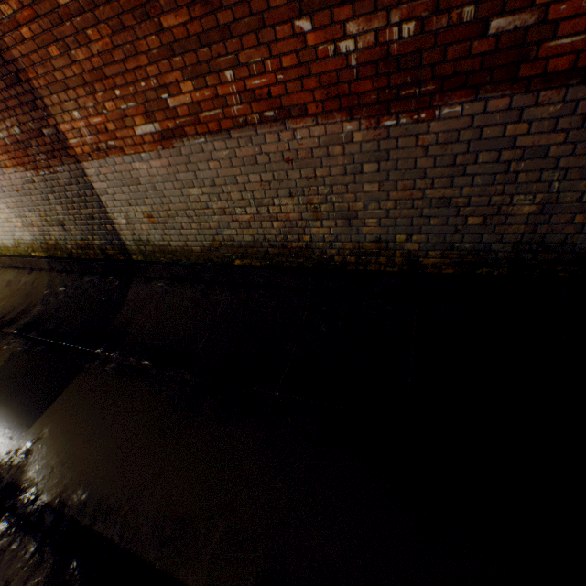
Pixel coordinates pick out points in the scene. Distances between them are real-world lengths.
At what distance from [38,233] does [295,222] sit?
208 inches

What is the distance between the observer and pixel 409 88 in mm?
2287

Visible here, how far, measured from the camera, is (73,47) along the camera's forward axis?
293 centimetres

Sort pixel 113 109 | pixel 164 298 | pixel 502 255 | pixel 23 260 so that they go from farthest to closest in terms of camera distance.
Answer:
1. pixel 23 260
2. pixel 164 298
3. pixel 113 109
4. pixel 502 255

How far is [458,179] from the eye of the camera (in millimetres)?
2566

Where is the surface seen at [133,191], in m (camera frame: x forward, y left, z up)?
(4.02, 2.19, 1.39)

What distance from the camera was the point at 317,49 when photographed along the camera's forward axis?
232 cm

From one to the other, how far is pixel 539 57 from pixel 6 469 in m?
5.79

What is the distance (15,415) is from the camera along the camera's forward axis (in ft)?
11.8

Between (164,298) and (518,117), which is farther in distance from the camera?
(164,298)

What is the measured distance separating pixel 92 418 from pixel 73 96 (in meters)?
3.69

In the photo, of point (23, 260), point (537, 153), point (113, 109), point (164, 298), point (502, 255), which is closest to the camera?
point (537, 153)

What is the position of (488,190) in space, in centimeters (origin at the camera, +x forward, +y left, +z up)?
(254, -169, 88)

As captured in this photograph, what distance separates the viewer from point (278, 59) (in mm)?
2453

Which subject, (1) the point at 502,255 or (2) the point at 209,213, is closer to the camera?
(1) the point at 502,255

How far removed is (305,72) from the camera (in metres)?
2.46

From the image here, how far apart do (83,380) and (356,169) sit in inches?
167

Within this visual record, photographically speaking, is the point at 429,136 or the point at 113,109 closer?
the point at 429,136

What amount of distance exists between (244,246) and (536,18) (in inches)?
126

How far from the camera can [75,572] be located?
209 centimetres

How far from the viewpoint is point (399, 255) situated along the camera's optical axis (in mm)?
3203

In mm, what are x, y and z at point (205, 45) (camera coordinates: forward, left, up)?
(2559, 764, 2163)

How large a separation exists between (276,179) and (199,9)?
57.3 inches
